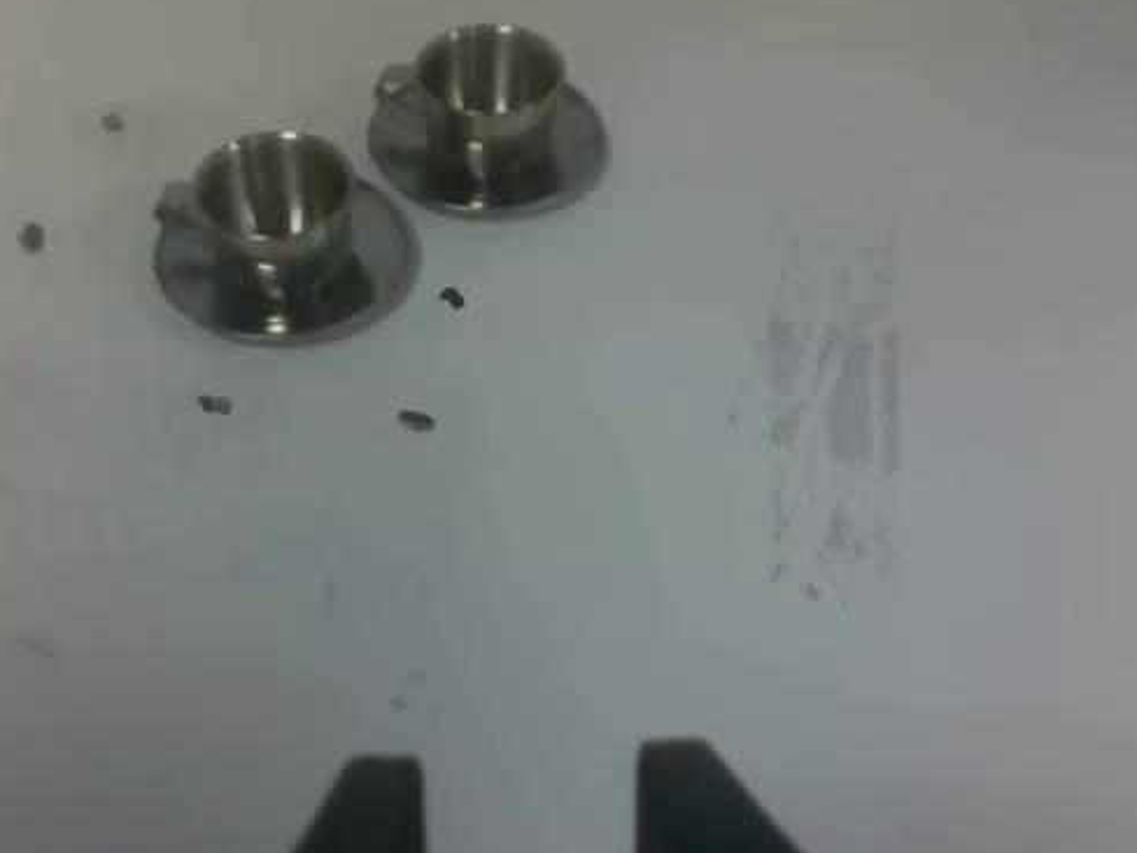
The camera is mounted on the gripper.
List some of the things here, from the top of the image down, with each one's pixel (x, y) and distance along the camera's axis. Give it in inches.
metal cup: [488, 99], 22.4 in
metal saucer: [578, 154], 22.3 in
metal cup: [273, 210], 20.5 in
metal saucer: [380, 271], 20.5 in

